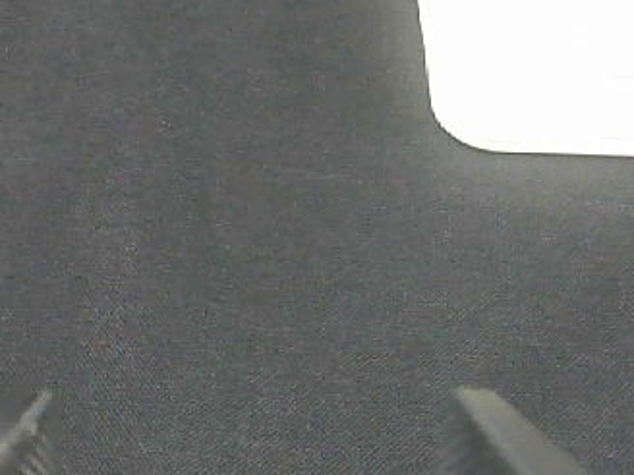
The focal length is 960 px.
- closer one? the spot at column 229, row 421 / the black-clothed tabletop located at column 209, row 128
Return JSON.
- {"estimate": "spot at column 229, row 421"}
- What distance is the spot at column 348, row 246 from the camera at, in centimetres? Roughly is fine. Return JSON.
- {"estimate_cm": 45}
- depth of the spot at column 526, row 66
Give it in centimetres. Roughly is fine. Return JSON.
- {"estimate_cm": 45}
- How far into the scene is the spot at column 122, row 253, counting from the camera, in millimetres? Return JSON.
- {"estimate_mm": 433}
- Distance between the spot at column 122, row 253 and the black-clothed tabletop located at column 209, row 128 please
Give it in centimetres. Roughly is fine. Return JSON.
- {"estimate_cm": 9}
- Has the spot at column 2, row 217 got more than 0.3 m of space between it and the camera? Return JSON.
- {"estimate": true}
